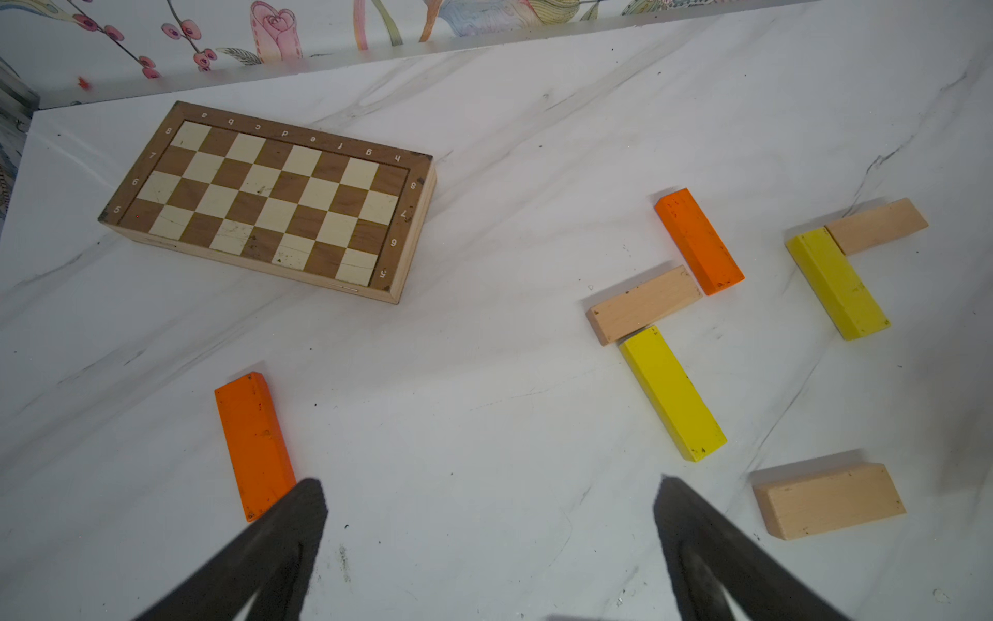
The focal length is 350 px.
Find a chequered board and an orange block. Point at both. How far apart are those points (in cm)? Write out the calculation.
Chequered board: pixel (291, 197), depth ≈ 28.1 cm
Orange block: pixel (711, 264), depth ≈ 28.7 cm
Difference across the image ≈ 34.7 cm
Depth difference = 28.7 − 28.1 = 0.6 cm
Total distance = √(difference across the image² + depth difference²) = √(34.7² + 0.6²) = 34.7 cm
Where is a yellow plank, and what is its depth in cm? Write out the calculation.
Pixel: (698, 436)
Edge pixels: (653, 405), (691, 383)
Apparent size = √((691 − 653)² + (405 − 383)²) = 44 px
Real size ≈ 3.2 cm
Distance = focal length × real size ÷ apparent size = 350 × 3.2 ÷ 44 = 25.5 cm
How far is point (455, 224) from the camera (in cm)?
31.1
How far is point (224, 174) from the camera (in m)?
0.287
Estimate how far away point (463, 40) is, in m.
0.410
